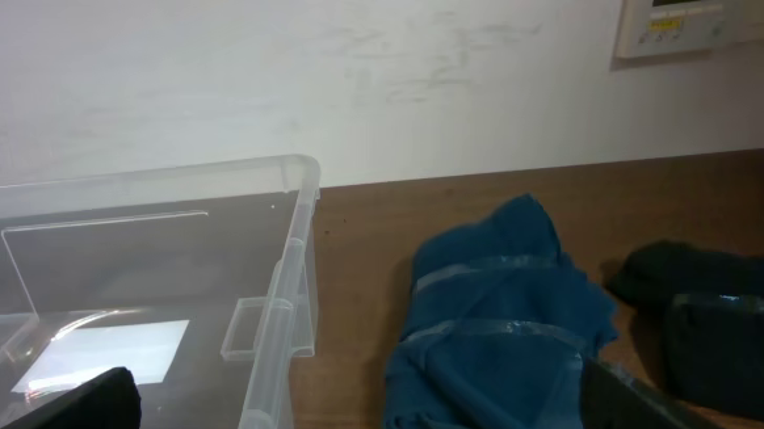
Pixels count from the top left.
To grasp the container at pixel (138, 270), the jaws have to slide left.
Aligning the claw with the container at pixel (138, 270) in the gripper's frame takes 18.7 centimetres left and 12.1 centimetres down.
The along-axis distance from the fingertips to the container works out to 26.8 centimetres.
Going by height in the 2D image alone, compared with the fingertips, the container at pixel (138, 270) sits higher.
